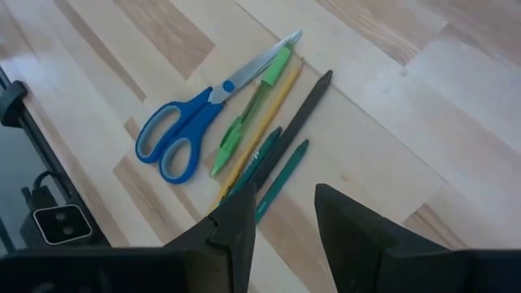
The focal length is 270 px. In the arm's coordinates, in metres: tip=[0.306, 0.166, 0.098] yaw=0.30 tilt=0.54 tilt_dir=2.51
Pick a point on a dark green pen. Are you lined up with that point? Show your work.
Dark green pen: at (299, 153)
Spot straight below the gripper: (321, 180)
Error right in the picture ~ -0.018 m
Error up in the picture ~ 0.022 m
Picture right, in the arm's axes = (cos(yaw), sin(yaw)) = (cos(0.30), sin(0.30)) = (0.955, 0.296)
Picture up, in the arm's axes = (-sin(yaw), cos(yaw)) = (-0.296, 0.955)
Move = error right * picture right + error up * picture up = -0.018 * (0.955, 0.296) + 0.022 * (-0.296, 0.955) = (-0.024, 0.016) m
New position = tip + move = (0.306, 0.166) + (-0.024, 0.016) = (0.282, 0.182) m
Length of the move = sqrt((-0.024)**2 + 0.016**2) = 0.029 m
Lined up (within 0.02 m)? 0.029 >= 0.02, so no
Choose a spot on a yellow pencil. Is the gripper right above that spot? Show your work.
Yellow pencil: at (290, 80)
Spot straight below the gripper: (321, 180)
Error right in the picture ~ -0.026 m
Error up in the picture ~ 0.086 m
Picture right, in the arm's axes = (cos(yaw), sin(yaw)) = (cos(0.30), sin(0.30)) = (0.955, 0.296)
Picture up, in the arm's axes = (-sin(yaw), cos(yaw)) = (-0.296, 0.955)
Move = error right * picture right + error up * picture up = -0.026 * (0.955, 0.296) + 0.086 * (-0.296, 0.955) = (-0.050, 0.074) m
New position = tip + move = (0.306, 0.166) + (-0.050, 0.074) = (0.256, 0.240) m
Length of the move = sqrt((-0.050)**2 + 0.074**2) = 0.089 m
Lined up (within 0.02 m)? 0.089 >= 0.02, so no
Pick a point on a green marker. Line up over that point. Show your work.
Green marker: at (238, 129)
Spot straight below the gripper: (321, 180)
Error right in the picture ~ -0.073 m
Error up in the picture ~ 0.046 m
Picture right, in the arm's axes = (cos(yaw), sin(yaw)) = (cos(0.30), sin(0.30)) = (0.955, 0.296)
Picture up, in the arm's axes = (-sin(yaw), cos(yaw)) = (-0.296, 0.955)
Move = error right * picture right + error up * picture up = -0.073 * (0.955, 0.296) + 0.046 * (-0.296, 0.955) = (-0.083, 0.022) m
New position = tip + move = (0.306, 0.166) + (-0.083, 0.022) = (0.223, 0.188) m
Length of the move = sqrt((-0.083)**2 + 0.022**2) = 0.086 m
Lined up to begin with (within 0.02 m)? 0.086 >= 0.02, so no
